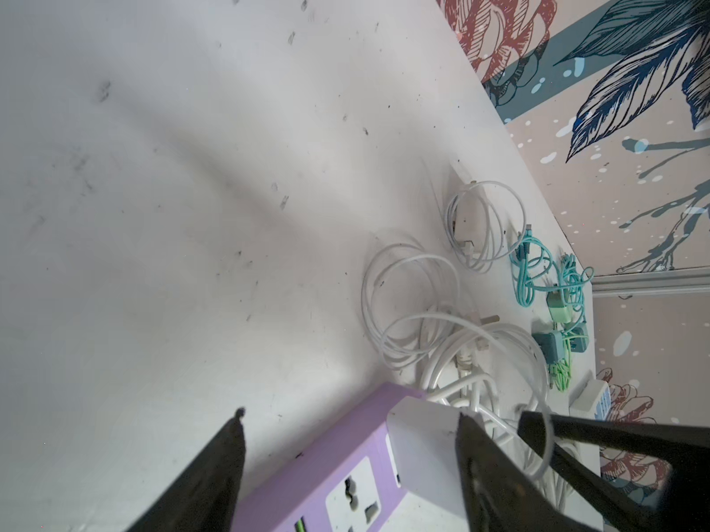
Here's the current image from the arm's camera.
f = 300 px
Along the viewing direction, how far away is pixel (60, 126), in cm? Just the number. 12.2
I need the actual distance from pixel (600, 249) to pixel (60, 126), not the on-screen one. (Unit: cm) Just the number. 95.4
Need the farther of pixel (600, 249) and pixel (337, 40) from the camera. pixel (600, 249)
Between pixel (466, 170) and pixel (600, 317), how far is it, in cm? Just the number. 70.9
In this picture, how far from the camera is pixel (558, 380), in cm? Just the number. 50.0
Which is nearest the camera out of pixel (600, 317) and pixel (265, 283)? pixel (265, 283)
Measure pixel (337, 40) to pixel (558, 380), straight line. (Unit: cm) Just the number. 55.5
